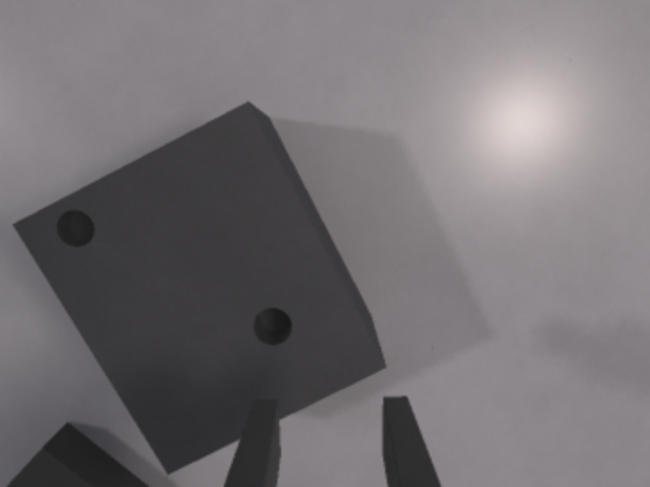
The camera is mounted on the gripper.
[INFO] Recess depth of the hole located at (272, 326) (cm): 1.8
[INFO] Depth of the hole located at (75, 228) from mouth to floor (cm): 1.1
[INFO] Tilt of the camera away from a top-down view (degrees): 9
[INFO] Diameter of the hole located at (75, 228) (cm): 1.4
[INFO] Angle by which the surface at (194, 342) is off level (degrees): 0
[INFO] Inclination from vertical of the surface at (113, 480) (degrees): 0
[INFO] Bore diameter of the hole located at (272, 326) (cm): 1.5
